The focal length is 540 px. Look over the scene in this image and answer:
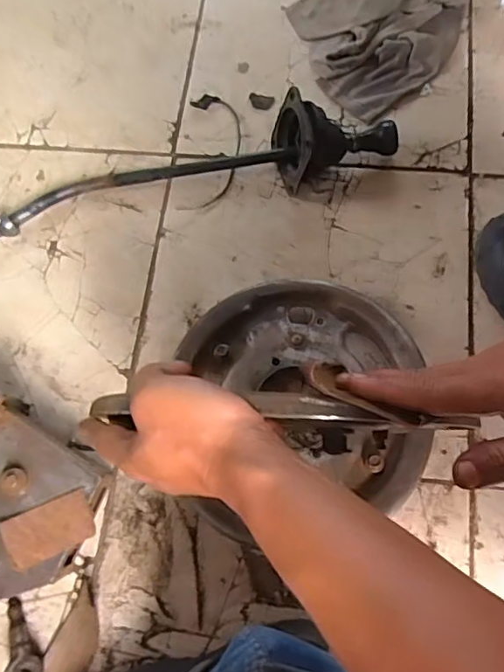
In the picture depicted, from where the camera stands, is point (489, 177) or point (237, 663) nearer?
point (237, 663)

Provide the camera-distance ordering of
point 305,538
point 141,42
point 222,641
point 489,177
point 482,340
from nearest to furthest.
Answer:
1. point 305,538
2. point 222,641
3. point 482,340
4. point 489,177
5. point 141,42

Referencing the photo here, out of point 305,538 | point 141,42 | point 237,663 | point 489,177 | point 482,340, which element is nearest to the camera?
point 305,538

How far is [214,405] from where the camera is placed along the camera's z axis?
293mm

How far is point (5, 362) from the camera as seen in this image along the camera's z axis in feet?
2.245

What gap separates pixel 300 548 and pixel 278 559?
1.3 centimetres

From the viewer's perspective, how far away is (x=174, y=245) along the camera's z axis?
2.327 feet

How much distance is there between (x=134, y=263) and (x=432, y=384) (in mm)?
496

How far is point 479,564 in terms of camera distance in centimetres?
55.8

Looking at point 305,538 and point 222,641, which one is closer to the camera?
point 305,538

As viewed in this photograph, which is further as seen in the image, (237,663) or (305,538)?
(237,663)

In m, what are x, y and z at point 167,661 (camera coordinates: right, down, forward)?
(-0.086, 0.335, 0.571)

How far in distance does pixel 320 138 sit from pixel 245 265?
0.179 meters

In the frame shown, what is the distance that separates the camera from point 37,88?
2.576 ft

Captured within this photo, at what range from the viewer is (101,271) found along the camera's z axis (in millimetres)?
710

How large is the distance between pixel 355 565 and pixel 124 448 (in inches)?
6.28

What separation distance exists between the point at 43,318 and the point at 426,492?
501 millimetres

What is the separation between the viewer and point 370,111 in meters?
0.738

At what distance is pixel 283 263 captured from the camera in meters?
0.690

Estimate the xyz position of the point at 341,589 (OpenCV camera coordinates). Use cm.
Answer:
(3.7, 10.4, 22.2)

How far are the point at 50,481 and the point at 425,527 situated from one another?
0.398 metres

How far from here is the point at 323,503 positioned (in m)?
0.251

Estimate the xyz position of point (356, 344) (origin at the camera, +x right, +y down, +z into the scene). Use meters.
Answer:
(0.123, 0.010, 0.627)
